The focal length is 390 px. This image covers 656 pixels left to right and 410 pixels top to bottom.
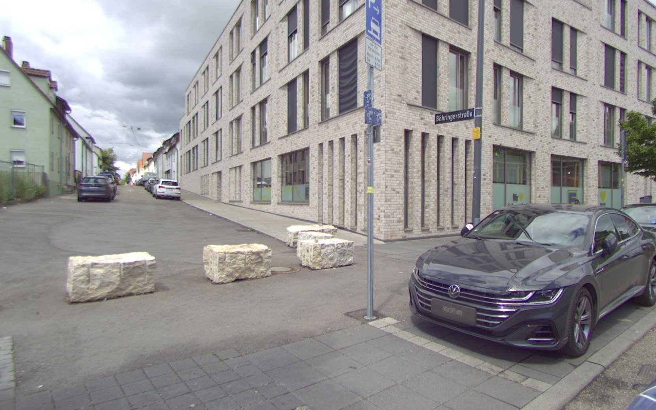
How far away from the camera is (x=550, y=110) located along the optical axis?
62.9ft

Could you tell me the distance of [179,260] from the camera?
24.7 ft

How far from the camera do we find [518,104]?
17.7 m

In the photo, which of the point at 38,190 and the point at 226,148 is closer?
the point at 38,190

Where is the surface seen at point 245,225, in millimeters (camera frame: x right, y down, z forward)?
(-3123, 735, 15001)

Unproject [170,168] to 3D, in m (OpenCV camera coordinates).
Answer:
(-25.63, -5.76, 64.45)

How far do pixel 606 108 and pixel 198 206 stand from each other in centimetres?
2493

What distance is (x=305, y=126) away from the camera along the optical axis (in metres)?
17.6

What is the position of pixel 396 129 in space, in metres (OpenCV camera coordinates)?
(2.21, -2.33, 12.55)

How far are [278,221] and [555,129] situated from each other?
1492 cm

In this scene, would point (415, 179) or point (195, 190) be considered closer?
point (415, 179)

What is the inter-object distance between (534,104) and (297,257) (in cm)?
1550

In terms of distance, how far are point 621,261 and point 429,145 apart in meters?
9.54

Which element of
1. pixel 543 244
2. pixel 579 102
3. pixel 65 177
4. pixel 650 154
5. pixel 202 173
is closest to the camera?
pixel 543 244

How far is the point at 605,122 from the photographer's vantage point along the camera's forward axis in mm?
22566

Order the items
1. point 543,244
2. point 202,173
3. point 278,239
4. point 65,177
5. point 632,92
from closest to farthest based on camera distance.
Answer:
point 543,244 → point 278,239 → point 632,92 → point 65,177 → point 202,173

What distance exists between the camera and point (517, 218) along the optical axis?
607 cm

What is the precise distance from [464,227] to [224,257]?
372 centimetres

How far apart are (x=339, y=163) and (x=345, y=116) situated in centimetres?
171

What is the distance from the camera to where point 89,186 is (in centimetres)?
2441

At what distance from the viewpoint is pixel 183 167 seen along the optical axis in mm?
50746

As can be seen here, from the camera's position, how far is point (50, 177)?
28.0 metres

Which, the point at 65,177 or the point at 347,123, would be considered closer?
the point at 347,123
